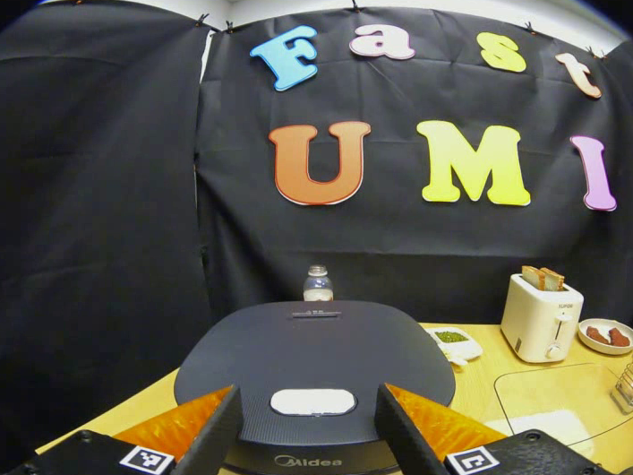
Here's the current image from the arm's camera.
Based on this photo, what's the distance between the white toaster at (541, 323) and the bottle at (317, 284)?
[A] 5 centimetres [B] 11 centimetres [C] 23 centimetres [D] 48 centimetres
[D]
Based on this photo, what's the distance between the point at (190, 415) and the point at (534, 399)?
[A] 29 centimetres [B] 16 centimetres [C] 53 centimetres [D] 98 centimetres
[C]
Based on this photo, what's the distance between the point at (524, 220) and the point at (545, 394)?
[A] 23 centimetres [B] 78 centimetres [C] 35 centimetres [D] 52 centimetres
[D]
